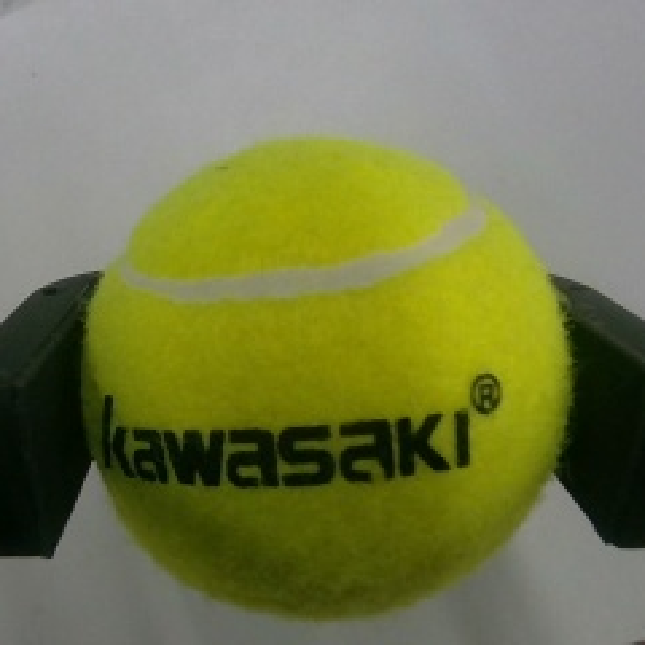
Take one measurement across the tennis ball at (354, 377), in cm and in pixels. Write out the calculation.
True size ~ 6.6 cm
Edges: (81, 377), (568, 377)
Size in the image = 568 - 81 = 487 px
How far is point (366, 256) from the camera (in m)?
0.069
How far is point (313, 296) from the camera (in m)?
0.068
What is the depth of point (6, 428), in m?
0.071
